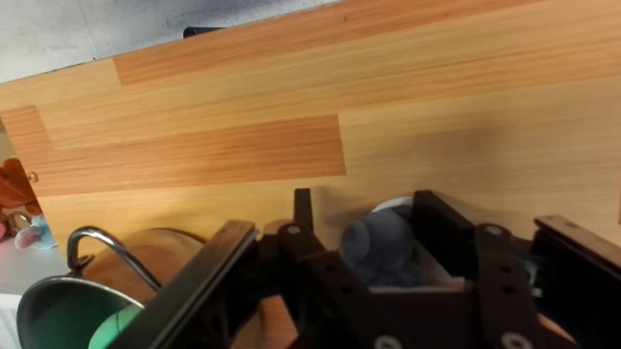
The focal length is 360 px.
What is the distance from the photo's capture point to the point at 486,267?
0.305 ft

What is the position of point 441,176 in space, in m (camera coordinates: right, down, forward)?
(0.061, 0.001, 0.165)

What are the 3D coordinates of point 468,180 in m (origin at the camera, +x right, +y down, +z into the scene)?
(0.072, 0.002, 0.161)

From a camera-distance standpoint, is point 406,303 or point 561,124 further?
point 561,124

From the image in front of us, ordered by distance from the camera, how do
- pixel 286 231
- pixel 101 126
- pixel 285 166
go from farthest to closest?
pixel 101 126
pixel 285 166
pixel 286 231

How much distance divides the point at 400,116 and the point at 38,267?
37.8cm

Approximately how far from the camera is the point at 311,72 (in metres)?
0.166

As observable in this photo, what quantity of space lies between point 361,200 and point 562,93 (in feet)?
0.313

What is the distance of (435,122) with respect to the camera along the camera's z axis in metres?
0.157

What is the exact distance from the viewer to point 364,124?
16.7 cm

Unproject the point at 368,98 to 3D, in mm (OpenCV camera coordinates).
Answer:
(27, -35, 162)

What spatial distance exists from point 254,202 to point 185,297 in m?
0.114

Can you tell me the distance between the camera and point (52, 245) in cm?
38.6

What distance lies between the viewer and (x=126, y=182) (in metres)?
0.226

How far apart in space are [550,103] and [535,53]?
0.021 m

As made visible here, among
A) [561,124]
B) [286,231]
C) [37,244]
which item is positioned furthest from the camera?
[37,244]

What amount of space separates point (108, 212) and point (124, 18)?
75.9 centimetres

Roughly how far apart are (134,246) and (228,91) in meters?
0.100

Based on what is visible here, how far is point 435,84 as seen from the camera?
0.152 meters

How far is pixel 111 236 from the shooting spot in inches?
6.31

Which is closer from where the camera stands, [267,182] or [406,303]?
[406,303]

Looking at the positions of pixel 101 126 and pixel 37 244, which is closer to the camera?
pixel 101 126

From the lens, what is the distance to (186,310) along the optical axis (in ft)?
0.275
